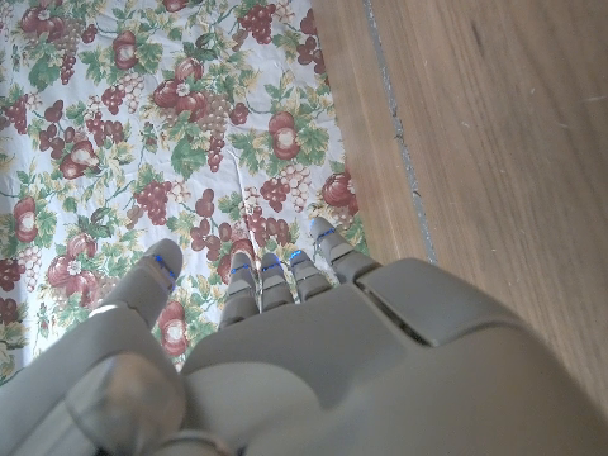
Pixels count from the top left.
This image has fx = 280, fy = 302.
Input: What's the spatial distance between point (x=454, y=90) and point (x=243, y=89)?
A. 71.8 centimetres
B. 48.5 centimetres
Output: B
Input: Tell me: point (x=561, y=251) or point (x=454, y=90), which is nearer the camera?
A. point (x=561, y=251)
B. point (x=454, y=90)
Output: A
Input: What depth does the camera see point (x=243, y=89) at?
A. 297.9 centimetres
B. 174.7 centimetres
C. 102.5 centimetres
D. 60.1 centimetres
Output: D
